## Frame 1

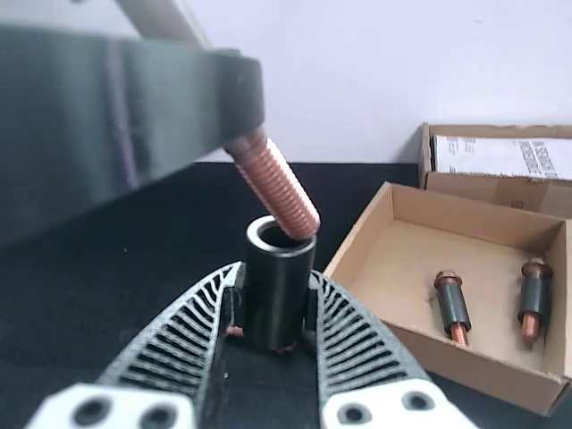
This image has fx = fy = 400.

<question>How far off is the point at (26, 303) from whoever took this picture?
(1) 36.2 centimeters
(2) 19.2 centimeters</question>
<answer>(1) 36.2 centimeters</answer>
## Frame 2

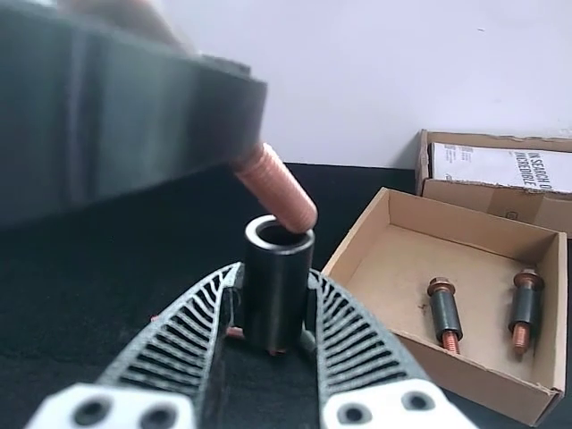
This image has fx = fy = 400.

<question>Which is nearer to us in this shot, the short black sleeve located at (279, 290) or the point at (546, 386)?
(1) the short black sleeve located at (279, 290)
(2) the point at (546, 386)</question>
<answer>(1) the short black sleeve located at (279, 290)</answer>
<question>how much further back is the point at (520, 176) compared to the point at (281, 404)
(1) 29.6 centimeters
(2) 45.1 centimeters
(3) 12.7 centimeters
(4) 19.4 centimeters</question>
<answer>(3) 12.7 centimeters</answer>
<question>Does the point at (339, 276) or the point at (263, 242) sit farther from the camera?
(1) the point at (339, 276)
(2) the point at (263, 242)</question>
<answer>(1) the point at (339, 276)</answer>
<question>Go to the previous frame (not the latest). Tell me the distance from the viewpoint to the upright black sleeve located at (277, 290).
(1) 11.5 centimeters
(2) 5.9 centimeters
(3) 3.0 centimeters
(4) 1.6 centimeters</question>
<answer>(1) 11.5 centimeters</answer>
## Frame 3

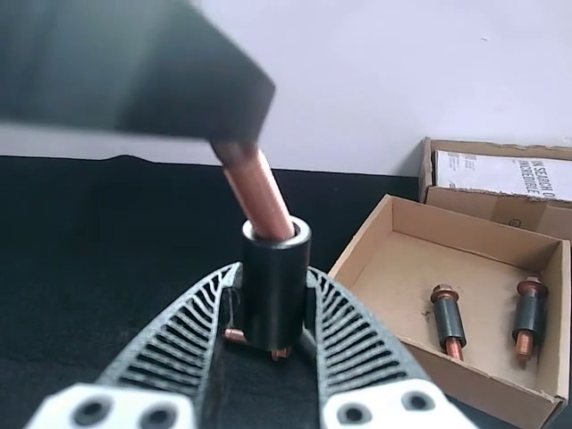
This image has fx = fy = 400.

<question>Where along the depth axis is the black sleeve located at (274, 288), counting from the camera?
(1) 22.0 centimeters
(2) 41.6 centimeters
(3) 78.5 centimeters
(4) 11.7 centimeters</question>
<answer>(4) 11.7 centimeters</answer>
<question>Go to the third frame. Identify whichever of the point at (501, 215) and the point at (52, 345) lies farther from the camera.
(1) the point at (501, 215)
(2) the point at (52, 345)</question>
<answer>(1) the point at (501, 215)</answer>
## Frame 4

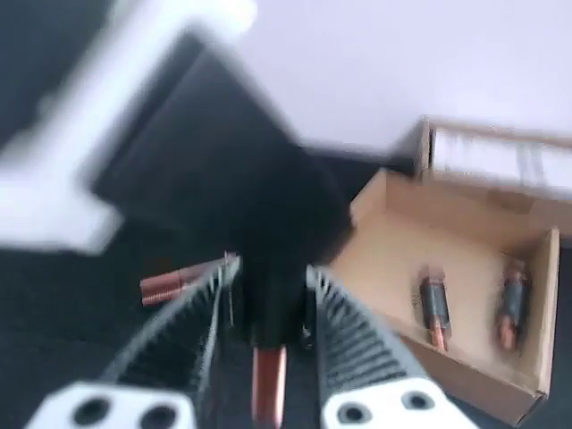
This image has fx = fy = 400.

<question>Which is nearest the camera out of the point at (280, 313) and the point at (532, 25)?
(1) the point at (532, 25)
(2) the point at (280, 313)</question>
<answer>(2) the point at (280, 313)</answer>
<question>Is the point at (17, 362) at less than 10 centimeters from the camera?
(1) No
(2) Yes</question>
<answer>(1) No</answer>
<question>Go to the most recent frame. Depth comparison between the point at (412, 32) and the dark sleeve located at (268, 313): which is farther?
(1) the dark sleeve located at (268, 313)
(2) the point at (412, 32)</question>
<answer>(2) the point at (412, 32)</answer>
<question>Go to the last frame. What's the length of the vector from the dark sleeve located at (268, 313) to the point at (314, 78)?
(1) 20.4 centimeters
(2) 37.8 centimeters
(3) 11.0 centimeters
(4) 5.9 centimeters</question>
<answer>(2) 37.8 centimeters</answer>
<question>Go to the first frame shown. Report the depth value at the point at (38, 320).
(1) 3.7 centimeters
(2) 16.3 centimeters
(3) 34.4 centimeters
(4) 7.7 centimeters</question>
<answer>(3) 34.4 centimeters</answer>
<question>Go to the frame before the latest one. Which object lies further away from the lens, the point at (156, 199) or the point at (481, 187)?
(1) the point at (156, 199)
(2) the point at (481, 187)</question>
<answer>(1) the point at (156, 199)</answer>
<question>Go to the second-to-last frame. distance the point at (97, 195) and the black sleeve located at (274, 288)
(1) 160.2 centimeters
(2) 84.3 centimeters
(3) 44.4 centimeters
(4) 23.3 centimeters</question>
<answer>(3) 44.4 centimeters</answer>
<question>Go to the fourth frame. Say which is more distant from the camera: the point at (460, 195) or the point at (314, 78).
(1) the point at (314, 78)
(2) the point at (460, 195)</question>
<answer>(1) the point at (314, 78)</answer>
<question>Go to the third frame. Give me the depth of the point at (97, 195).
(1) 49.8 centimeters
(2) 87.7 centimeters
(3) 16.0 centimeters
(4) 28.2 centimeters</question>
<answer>(1) 49.8 centimeters</answer>
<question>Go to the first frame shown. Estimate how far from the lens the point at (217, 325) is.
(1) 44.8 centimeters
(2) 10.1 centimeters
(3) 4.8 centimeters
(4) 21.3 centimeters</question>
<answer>(2) 10.1 centimeters</answer>
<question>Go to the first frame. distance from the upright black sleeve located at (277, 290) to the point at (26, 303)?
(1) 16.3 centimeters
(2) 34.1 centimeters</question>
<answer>(2) 34.1 centimeters</answer>
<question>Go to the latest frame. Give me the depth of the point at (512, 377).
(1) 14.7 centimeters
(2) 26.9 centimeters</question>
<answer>(2) 26.9 centimeters</answer>
